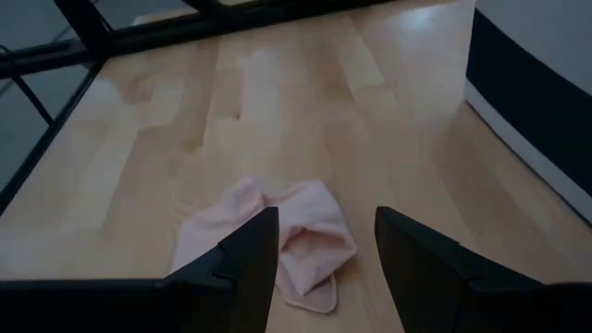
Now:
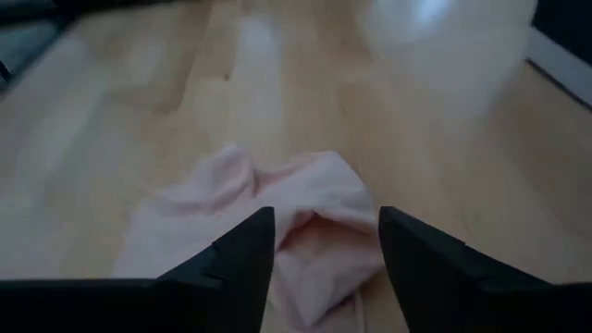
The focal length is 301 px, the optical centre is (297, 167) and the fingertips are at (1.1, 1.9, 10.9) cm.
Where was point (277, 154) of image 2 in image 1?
[280, 182]
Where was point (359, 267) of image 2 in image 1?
[333, 260]
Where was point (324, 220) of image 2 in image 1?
[310, 232]
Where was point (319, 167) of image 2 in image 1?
[309, 193]
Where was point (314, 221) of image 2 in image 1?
[303, 232]
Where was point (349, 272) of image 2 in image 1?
[326, 263]
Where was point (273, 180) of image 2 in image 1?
[277, 203]
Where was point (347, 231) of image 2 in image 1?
[325, 238]
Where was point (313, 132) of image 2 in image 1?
[305, 165]
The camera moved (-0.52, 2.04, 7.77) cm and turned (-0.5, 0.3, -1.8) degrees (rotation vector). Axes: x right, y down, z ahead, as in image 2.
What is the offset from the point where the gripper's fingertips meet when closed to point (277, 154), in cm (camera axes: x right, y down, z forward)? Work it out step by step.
Same point in image 1: (280, 182)
Lens distortion: small
Corrected for the turn = (280, 182) rotated by (0.5, -0.3, 1.8) degrees = (278, 179)
Shift in y = 179 − 154 = 25 px
Pixels from centre = 179 − 167 = 12 px
Depth = (focal length × move down − pixels from centre × move ahead) / shift = (301 × 2.04 − 12 × 7.77) / 25 = (614.04 − 93.24) / 25 = 520.8 / 25 = 20.8 cm
Right of the camera = (x − centre x) × depth / focal length = (277 − 297) × 20.8 / 301 = -1.4 cm
Down from the camera = (y − centre y) × depth / focal length = (154 − 167) × 20.8 / 301 = -0.9 cm
Offset = (right, down, depth) − fingertips = (-1.4, -0.9, 20.8) − (1.1, 1.9, 10.9) = (-2.5, -2.8, 9.9) cm
Between the fingers? no
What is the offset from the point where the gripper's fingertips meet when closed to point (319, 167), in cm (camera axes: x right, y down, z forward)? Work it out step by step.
Same point in image 1: (309, 193)
Lens distortion: small
Corrected for the turn = (309, 193) rotated by (0.5, -0.3, 1.8) degrees = (307, 191)
Shift in y = 191 − 167 = 24 px
Pixels from centre = 191 − 167 = 24 px
Depth = (focal length × move down − pixels from centre × move ahead) / shift = (301 × 2.04 − 24 × 7.77) / 24 = (614.04 − 186.48) / 24 = 427.56 / 24 = 17.8 cm
Right of the camera = (x − centre x) × depth / focal length = (319 − 297) × 17.8 / 301 = 1.3 cm
Down from the camera = (y − centre y) × depth / focal length = (167 − 167) × 17.8 / 301 = 0.0 cm
Offset = (right, down, depth) − fingertips = (1.3, 0.0, 17.8) − (1.1, 1.9, 10.9) = (0.2, -1.9, 6.9) cm
Between the fingers? no
